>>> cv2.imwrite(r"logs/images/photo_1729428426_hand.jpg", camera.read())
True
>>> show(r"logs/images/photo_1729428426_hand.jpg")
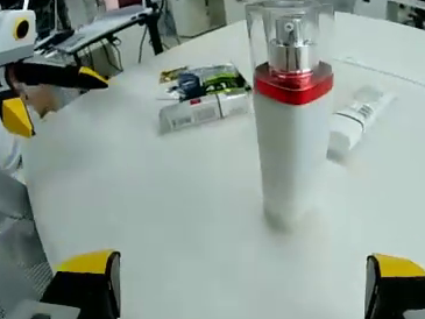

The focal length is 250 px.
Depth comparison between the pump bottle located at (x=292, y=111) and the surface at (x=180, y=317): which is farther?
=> the surface at (x=180, y=317)
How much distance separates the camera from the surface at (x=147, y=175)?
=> 28.1 centimeters
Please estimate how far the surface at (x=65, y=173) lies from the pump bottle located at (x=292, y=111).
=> 32.9 centimeters
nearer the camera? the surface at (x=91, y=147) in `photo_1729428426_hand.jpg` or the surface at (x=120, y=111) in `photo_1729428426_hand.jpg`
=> the surface at (x=91, y=147) in `photo_1729428426_hand.jpg`
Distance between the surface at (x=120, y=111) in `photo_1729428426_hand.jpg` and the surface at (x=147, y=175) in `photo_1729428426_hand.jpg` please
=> 19.9 centimeters
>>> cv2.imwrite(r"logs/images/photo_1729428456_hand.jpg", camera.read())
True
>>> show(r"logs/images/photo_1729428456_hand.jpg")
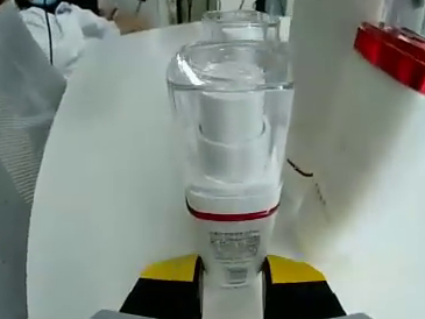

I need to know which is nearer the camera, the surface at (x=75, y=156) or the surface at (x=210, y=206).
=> the surface at (x=210, y=206)
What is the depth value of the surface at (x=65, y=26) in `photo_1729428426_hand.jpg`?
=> 119.8 centimeters
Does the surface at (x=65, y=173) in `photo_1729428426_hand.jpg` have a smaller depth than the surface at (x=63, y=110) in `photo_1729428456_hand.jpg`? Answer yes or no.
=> no
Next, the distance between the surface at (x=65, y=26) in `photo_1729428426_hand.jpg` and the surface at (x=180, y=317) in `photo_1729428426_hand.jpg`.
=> 169.2 centimeters
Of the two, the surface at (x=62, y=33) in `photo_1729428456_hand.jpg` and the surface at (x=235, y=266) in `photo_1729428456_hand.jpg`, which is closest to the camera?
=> the surface at (x=235, y=266) in `photo_1729428456_hand.jpg`
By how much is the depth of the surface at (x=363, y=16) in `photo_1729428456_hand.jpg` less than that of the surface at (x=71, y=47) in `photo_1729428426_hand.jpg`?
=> 43.2 centimeters
